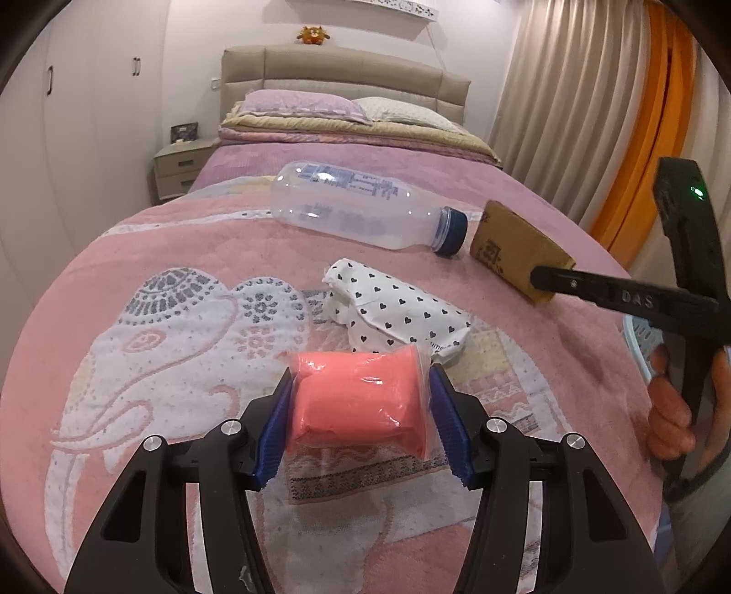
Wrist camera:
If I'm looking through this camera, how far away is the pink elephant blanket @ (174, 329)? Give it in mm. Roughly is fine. 141 millimetres
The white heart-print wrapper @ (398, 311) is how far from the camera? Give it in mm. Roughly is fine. 151 millimetres
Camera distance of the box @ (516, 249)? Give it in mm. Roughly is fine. 205 millimetres
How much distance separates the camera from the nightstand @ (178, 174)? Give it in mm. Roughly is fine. 1406 millimetres
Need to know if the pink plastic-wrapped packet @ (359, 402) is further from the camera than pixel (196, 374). no
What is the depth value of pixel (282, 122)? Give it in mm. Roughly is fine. 1132 millimetres
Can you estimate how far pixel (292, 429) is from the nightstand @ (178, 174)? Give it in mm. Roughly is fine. 1998 millimetres
